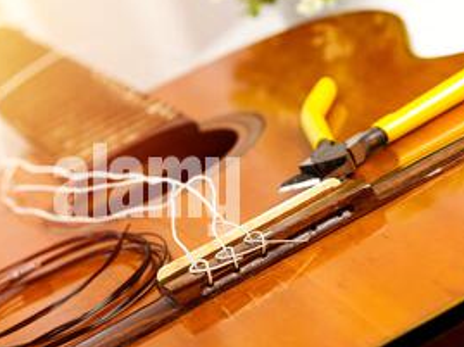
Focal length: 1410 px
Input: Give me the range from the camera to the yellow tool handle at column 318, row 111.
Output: Its depth is about 59.2 cm.
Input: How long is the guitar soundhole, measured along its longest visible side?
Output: 9.0 cm, roughly.
